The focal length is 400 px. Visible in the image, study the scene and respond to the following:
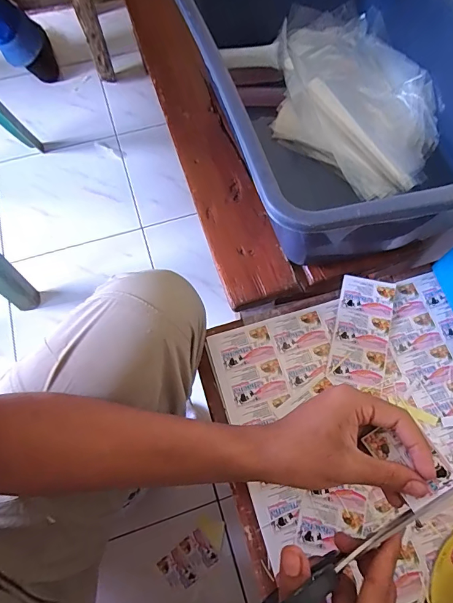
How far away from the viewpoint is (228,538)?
2.110 ft

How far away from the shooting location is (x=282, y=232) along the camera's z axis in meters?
0.534

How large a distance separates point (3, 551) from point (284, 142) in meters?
0.616

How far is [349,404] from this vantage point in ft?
0.964

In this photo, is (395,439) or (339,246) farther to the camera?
(339,246)

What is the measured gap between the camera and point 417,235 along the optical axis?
51.8 centimetres

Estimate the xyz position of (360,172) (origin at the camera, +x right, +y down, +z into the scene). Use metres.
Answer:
(0.199, -0.183, 0.579)

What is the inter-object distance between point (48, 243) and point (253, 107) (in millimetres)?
557

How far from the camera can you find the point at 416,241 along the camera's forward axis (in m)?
0.523

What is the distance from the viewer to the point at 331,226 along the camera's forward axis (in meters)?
0.388

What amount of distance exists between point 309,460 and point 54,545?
0.293 m

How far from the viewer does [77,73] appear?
1161 millimetres

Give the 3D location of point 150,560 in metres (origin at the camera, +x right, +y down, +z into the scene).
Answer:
(-0.120, 0.430, 0.635)

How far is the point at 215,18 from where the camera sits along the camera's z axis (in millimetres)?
709

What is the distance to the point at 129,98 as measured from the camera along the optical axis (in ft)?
3.667

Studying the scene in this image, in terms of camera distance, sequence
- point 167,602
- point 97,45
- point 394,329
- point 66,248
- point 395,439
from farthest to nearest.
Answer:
point 97,45, point 66,248, point 167,602, point 394,329, point 395,439

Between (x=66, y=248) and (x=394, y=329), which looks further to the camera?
(x=66, y=248)

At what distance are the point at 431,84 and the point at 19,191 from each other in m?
0.904

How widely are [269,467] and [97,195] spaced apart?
0.857 meters

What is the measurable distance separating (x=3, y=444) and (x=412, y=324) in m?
0.439

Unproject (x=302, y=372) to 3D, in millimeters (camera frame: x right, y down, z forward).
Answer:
(92, 86, 455)

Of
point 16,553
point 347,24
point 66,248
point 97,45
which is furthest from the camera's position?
point 97,45

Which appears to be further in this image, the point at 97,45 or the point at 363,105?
the point at 97,45
